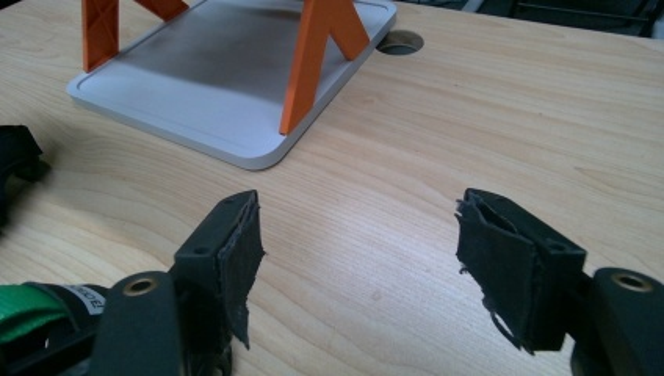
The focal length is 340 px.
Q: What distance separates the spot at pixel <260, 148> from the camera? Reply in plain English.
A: The spot at pixel <260, 148> has a depth from the camera of 241 mm.
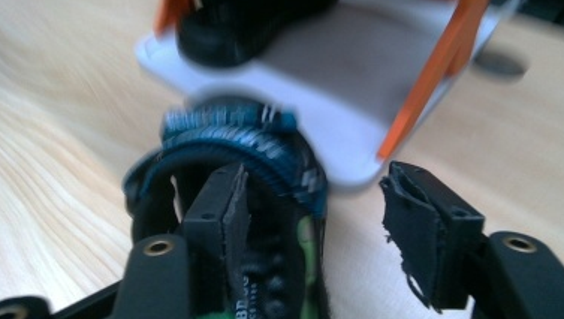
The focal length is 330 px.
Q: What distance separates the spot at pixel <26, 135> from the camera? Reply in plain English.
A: The spot at pixel <26, 135> has a depth from the camera of 247 mm.
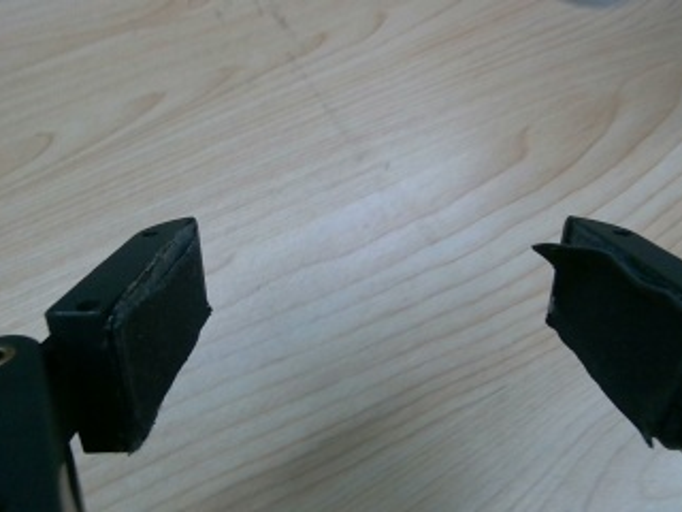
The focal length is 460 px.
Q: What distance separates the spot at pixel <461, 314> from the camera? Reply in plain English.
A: The spot at pixel <461, 314> has a depth from the camera of 157 mm.
